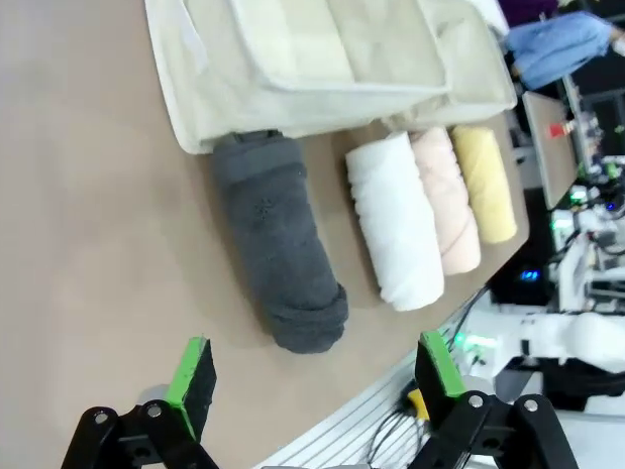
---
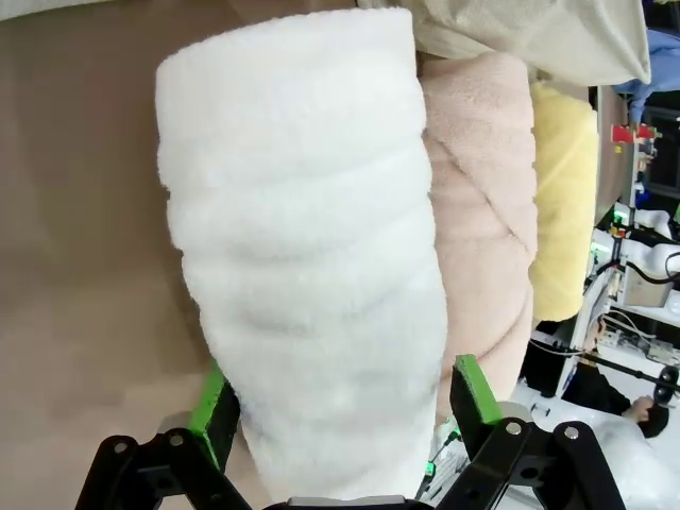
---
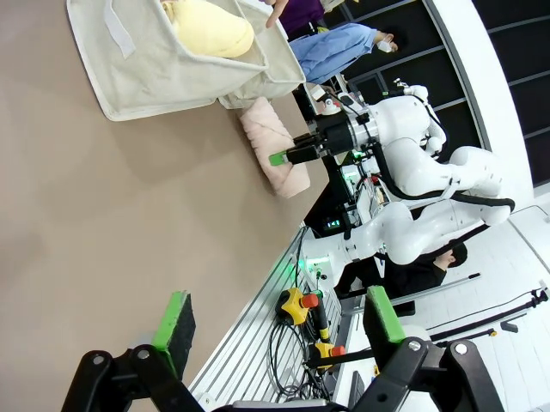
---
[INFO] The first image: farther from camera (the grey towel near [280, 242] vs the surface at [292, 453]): The surface at [292, 453].
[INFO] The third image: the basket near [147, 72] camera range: 30.3 cm.
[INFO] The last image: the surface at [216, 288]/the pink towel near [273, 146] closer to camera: The surface at [216, 288].
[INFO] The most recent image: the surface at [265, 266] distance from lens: 55.7 cm.
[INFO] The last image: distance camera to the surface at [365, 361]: 117.6 cm.
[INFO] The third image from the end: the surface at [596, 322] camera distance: 59.7 cm.
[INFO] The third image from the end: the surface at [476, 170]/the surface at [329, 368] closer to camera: The surface at [329, 368].
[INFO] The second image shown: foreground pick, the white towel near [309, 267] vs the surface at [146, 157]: The white towel near [309, 267].
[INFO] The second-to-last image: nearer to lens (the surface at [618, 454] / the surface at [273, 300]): The surface at [273, 300].
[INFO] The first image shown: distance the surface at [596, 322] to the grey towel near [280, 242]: 72.1 cm.
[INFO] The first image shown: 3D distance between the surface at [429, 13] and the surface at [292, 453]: 79.5 cm.
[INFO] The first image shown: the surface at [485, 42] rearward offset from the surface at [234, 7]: 38.0 cm.
